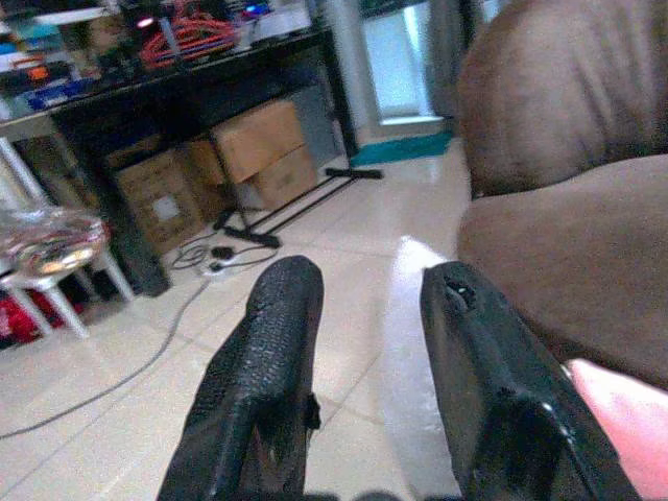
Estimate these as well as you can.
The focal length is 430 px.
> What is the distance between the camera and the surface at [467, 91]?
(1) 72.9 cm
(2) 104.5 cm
1
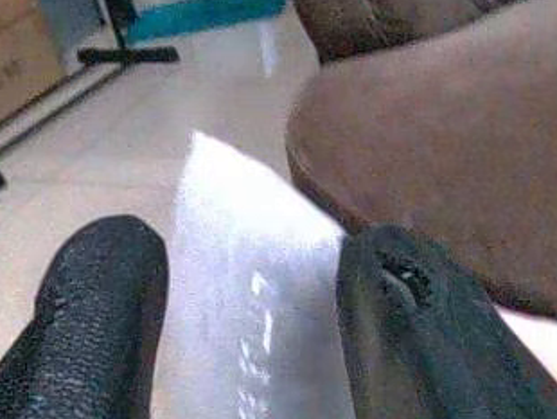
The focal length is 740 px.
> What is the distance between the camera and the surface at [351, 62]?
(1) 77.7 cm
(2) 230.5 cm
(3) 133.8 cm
1
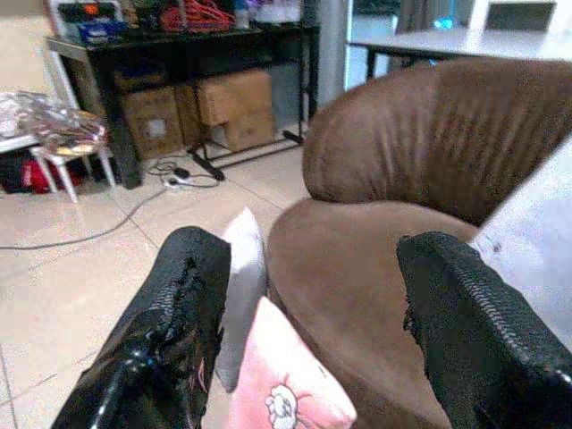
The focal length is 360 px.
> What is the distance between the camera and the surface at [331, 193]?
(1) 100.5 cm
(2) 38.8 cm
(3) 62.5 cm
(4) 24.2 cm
1
